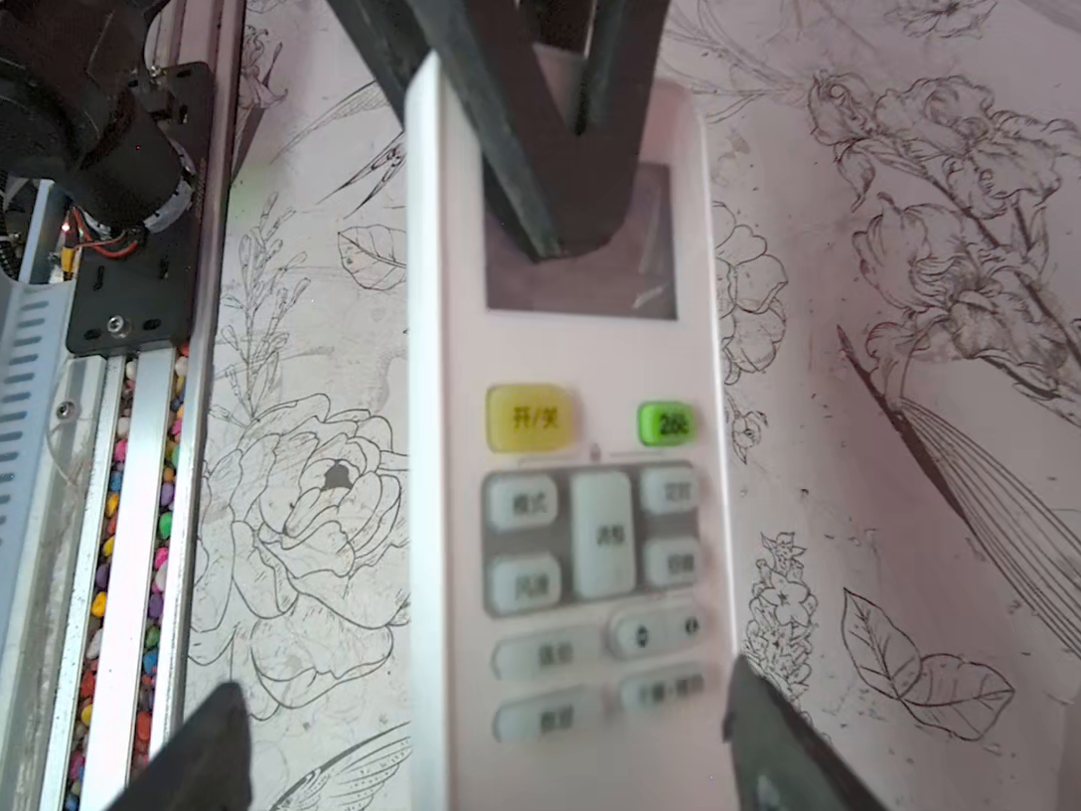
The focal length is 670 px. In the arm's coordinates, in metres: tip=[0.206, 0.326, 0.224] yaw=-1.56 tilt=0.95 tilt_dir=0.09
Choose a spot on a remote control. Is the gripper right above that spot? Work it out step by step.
Remote control: pixel (579, 366)
Going straight down, the gripper lands at: (477, 721)
Gap right in the picture ≈ 0.017 m
Gap up in the picture ≈ 0.046 m
Picture right, in the arm's axes = (cos(yaw), sin(yaw)) = (cos(-1.56), sin(-1.56)) = (0.011, -1.000)
Picture up, in the arm's axes = (-sin(yaw), cos(yaw)) = (1.000, 0.011)
Move = gap right × picture right + gap up × picture up = 0.017 × (0.011, -1.000) + 0.046 × (1.000, 0.011) = (0.046, -0.016) m
Target = tip + move = (0.206, 0.326) + (0.046, -0.016) = (0.252, 0.310) m
Distance to move = √(0.046² + (-0.016)²) = 0.049 m
Lined up (within 0.02 m)? 0.049 ≥ 0.02, so no
